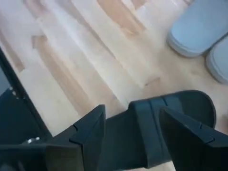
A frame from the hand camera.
**Can you tell me the distance from the gripper's fingers to the black slide located at <169, 120> (mm)?**
26

